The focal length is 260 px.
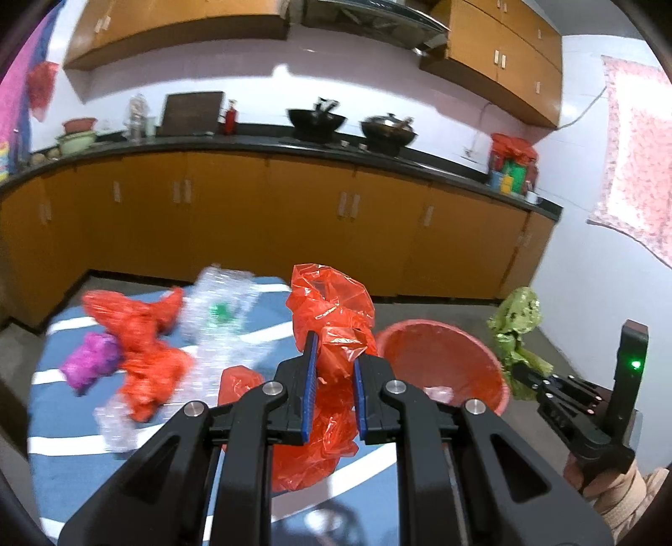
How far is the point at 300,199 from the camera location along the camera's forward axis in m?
1.097

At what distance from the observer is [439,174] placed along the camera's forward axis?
1.120 m

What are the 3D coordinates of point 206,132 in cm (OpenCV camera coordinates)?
(-78.8, -85.6, 126.3)

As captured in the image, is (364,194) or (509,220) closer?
(364,194)

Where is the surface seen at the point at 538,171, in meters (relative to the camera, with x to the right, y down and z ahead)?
(1.625, -0.808, 1.479)

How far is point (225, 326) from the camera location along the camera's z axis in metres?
0.301

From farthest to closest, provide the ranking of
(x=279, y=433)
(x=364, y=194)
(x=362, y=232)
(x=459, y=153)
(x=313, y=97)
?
(x=459, y=153), (x=313, y=97), (x=362, y=232), (x=364, y=194), (x=279, y=433)

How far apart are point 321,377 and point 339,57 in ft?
5.844

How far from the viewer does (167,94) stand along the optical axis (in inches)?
43.90

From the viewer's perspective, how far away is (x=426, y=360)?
1.846 feet

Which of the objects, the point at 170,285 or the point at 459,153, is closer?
the point at 170,285

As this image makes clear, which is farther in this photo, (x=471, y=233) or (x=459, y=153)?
(x=459, y=153)

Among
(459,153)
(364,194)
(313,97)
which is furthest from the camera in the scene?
(459,153)

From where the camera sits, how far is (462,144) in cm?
158.3

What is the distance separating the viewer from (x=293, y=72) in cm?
122.7

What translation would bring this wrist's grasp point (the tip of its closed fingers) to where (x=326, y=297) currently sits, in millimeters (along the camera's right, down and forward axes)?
(-5, -20, 17)

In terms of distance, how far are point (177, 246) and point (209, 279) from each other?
2.759 feet

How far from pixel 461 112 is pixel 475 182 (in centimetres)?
60.1

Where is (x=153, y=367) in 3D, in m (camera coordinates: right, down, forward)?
(-0.222, 0.115, 0.242)

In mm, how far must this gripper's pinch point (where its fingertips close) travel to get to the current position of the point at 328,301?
24

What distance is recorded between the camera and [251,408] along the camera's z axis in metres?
0.067

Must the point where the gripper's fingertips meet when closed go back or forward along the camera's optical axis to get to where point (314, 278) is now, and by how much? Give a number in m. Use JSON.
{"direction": "forward", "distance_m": 0.023}

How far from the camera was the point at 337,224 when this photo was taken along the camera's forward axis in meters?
1.184

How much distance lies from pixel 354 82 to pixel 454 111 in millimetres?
755

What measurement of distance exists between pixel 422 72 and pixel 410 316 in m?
1.624

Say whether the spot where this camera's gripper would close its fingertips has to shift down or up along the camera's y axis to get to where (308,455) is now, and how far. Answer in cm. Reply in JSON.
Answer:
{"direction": "down", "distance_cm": 5.4}

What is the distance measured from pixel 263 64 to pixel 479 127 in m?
1.589
